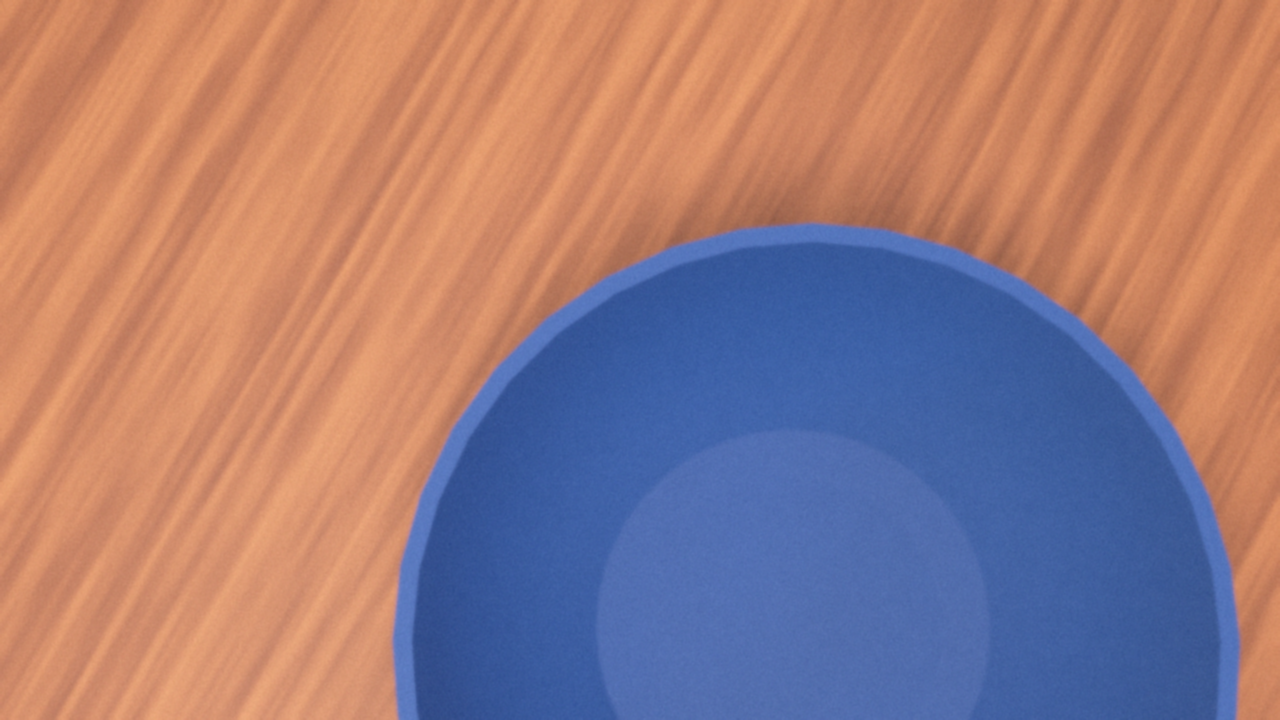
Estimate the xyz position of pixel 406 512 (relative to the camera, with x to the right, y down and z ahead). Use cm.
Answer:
(-4.2, 2.8, 28.5)

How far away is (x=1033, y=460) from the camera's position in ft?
0.883

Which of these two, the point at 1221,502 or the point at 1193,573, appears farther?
the point at 1221,502

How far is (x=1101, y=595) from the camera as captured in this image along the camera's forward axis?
10.43 inches

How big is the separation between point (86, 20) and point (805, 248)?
145mm

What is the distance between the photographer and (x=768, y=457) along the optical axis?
0.282 meters

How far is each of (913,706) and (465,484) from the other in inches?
3.58

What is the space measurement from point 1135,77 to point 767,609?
12.1 cm

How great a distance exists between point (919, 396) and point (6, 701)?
0.562 ft

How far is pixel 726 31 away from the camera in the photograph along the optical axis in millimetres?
295

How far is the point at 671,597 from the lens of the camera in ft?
0.917

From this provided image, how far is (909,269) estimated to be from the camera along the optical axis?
0.829 ft

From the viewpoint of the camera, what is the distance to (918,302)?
260mm

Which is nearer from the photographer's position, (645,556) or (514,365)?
(514,365)

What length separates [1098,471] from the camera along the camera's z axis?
26.1 cm

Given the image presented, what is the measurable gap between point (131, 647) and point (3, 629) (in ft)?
0.077

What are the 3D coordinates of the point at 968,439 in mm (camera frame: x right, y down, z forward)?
(57, 14, 274)

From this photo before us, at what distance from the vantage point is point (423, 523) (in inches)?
9.62

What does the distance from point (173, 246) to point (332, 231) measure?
0.029 meters

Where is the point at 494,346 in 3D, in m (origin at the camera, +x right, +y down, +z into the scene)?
(-0.027, -0.002, 0.288)
